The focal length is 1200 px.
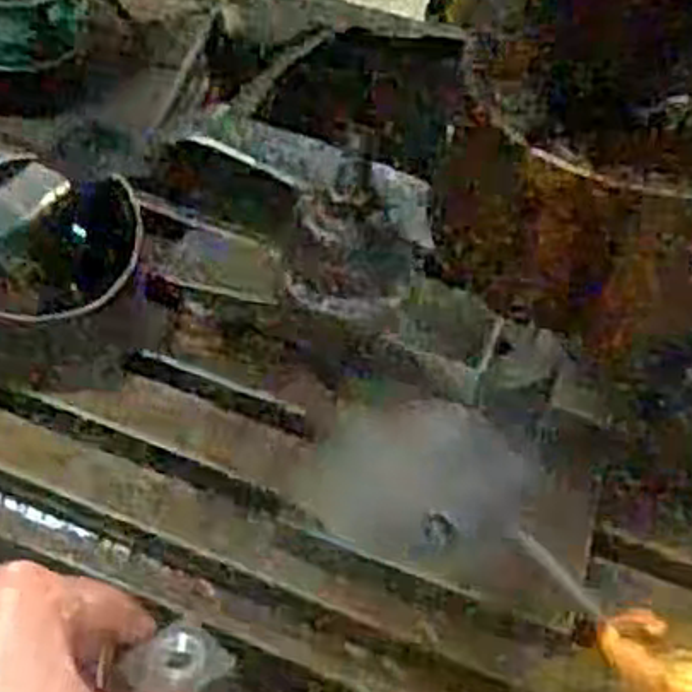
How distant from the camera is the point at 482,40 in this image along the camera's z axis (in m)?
0.703

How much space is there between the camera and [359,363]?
59.0cm

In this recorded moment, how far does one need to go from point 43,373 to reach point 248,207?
0.156 metres

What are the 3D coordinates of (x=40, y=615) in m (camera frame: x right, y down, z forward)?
(-0.098, 0.086, 0.374)

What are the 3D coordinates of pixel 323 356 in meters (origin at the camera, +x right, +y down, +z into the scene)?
(-0.012, 0.005, 0.592)

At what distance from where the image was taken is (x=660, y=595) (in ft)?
1.873

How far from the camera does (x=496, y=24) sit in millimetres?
709

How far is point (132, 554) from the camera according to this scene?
1.704 feet

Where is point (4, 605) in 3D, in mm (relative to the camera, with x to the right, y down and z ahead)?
(-109, 83, 373)

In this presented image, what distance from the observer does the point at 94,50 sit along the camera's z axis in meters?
1.419

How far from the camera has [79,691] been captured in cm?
37.1

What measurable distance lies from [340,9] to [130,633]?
497 millimetres

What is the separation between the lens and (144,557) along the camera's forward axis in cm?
52.1

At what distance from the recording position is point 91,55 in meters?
1.418

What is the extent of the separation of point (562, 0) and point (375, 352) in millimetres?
255

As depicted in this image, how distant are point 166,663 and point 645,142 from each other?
16.72 inches
